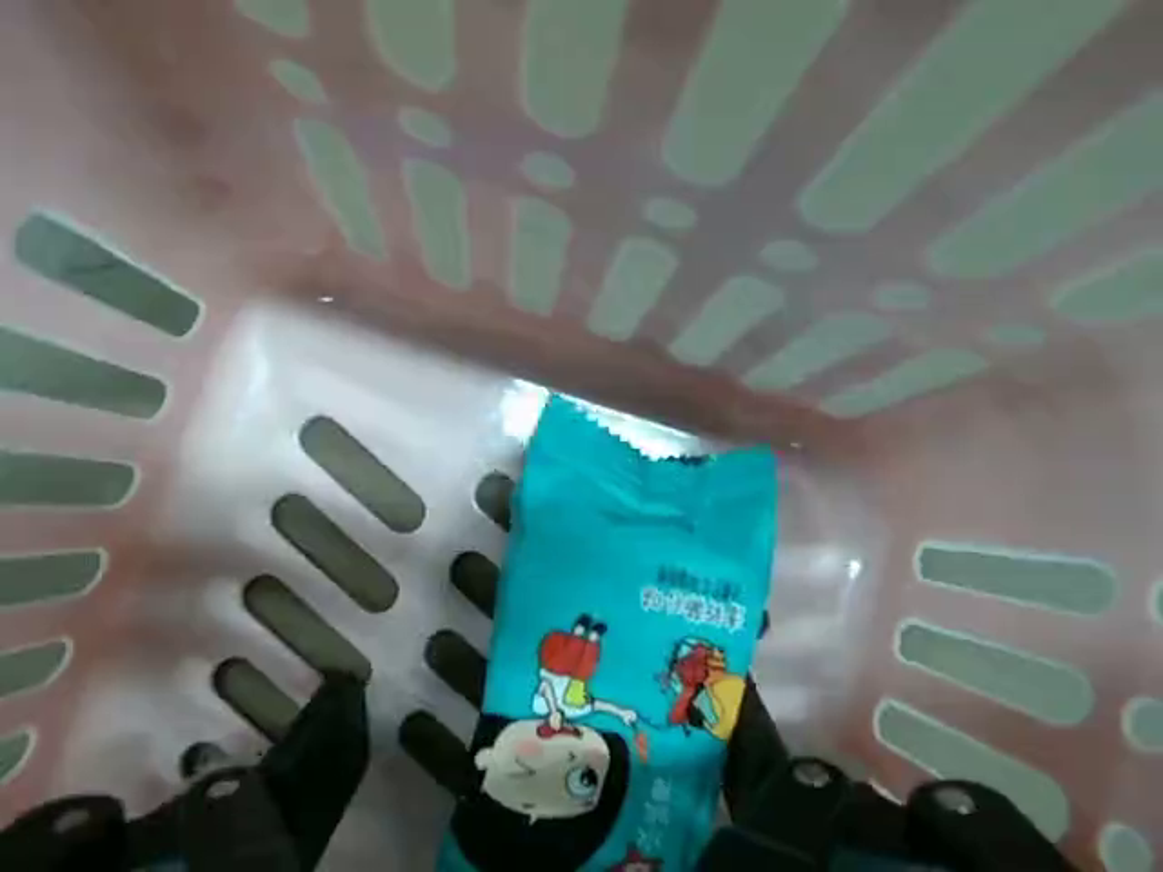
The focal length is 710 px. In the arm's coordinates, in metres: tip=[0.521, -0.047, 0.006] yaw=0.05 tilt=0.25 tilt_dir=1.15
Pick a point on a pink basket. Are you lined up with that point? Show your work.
Pink basket: at (137, 391)
Spot straight below the gripper: (545, 685)
Gap right in the image ≈ -0.076 m
Gap up in the image ≈ 0.060 m
Image right, in the arm's axes = (cos(yaw), sin(yaw)) = (cos(0.05), sin(0.05)) = (0.999, 0.050)
Image up, in the arm's axes = (-sin(yaw), cos(yaw)) = (-0.050, 0.999)
Move = gap right × image right + gap up × image up = -0.076 × (0.999, 0.050) + 0.060 × (-0.050, 0.999) = (-0.079, 0.056) m
New position = tip + move = (0.521, -0.047) + (-0.079, 0.056) = (0.442, 0.009) m
Length of the move = √((-0.079)² + 0.056²) = 0.097 m
Lined up (within 0.02 m)? 0.097 ≥ 0.02, so no
